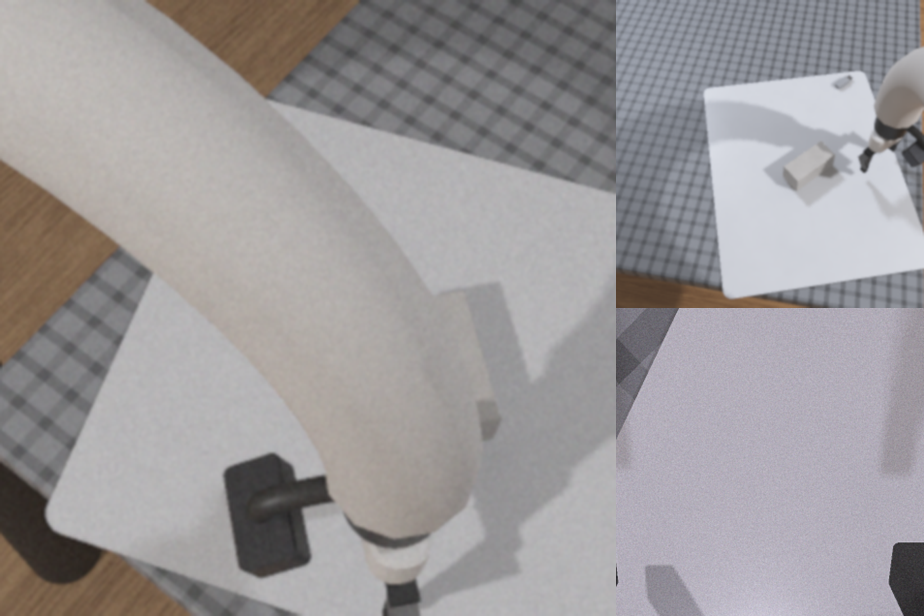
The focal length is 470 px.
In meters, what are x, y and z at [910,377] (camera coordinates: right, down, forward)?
(0.035, -0.021, 0.119)

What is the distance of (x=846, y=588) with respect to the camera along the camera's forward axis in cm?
13.8

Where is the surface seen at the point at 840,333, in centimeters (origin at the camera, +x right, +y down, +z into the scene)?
(1.7, -3.1, 11.5)

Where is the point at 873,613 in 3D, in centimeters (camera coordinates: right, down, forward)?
(3.2, 4.6, 14.1)

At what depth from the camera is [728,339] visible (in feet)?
0.377

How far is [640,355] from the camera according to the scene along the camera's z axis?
118mm

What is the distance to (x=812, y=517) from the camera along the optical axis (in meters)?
0.131

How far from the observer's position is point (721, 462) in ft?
0.410

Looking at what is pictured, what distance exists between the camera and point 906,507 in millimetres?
130

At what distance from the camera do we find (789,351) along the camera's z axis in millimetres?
116

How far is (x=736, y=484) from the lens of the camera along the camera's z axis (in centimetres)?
12.7

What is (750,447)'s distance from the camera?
0.407ft
